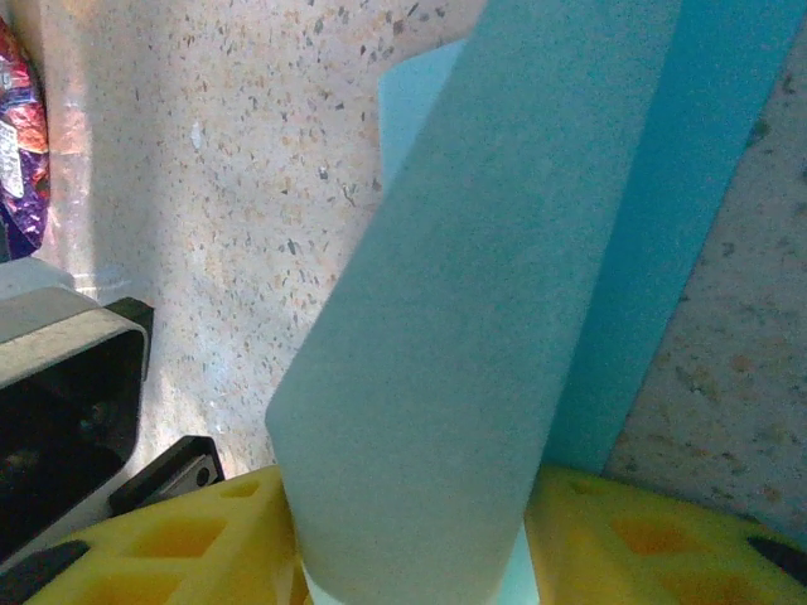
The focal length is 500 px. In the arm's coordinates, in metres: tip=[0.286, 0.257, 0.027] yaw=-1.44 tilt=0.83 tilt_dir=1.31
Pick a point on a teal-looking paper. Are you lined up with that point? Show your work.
Teal-looking paper: pixel (410, 412)
Where the gripper would land if lowered straight down: (412, 490)
Offset right in the picture ≈ 0.013 m
Offset up in the picture ≈ 0.022 m
Picture right, in the arm's axes = (cos(yaw), sin(yaw)) = (cos(-1.44), sin(-1.44)) = (0.130, -0.991)
Picture up, in the arm's axes = (-sin(yaw), cos(yaw)) = (0.991, 0.130)
Move = offset right × picture right + offset up × picture up = 0.013 × (0.130, -0.991) + 0.022 × (0.991, 0.130) = (0.023, -0.010) m
New position = tip + move = (0.286, 0.257) + (0.023, -0.010) = (0.309, 0.247) m
Distance to move = √(0.023² + (-0.010)²) = 0.025 m
Lined up (within 0.02 m)? 0.025 ≥ 0.02, so no
